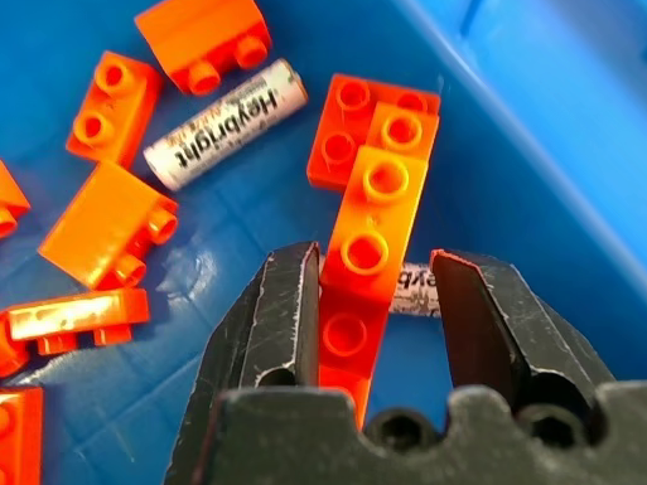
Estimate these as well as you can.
1. Estimate the camera's range to the orange block at (367, 232). (Unit: centimetres)
10.0 cm.
2. I need to know: is the battery at (414, 290) over 32 cm from the camera?
No.
3. From where this photo was taken, how far away is the surface at (204, 228)? (Unit: centimetres)
14.7 cm.
4. How much depth separates the surface at (218, 342) from the surface at (24, 192)? (Unit: centimetres)
7.8 cm.
5. Give me the direct distance from the surface at (204, 228) to the orange block at (367, 232). (Unit: centimetres)
6.4 cm.
6. What is the Euclidean distance between the surface at (149, 184) and the battery at (414, 290)? (Unit: centimetres)
8.3 cm.
